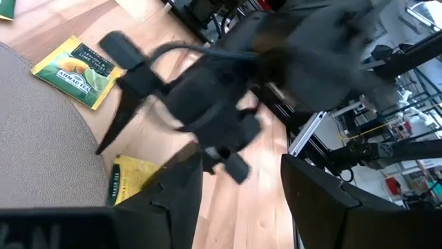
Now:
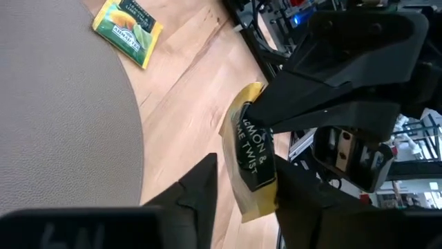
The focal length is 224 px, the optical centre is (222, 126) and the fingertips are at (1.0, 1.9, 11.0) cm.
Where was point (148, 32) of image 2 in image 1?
[104, 75]
